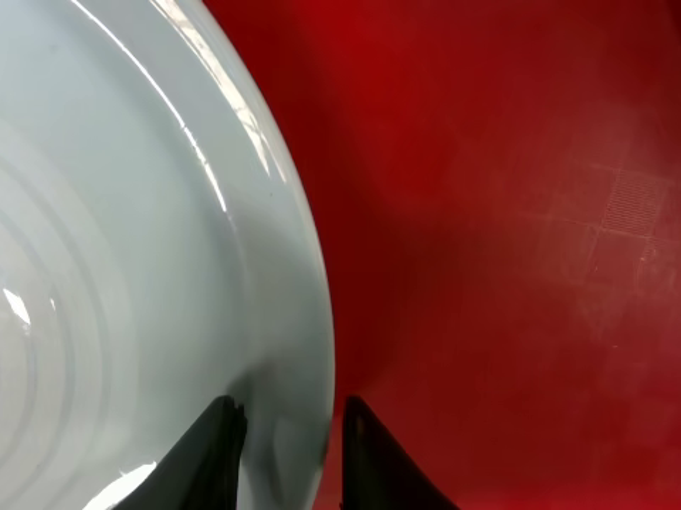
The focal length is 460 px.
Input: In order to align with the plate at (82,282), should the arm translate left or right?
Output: That's left.
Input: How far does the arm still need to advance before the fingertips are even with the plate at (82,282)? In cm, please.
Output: About 0.6 cm.
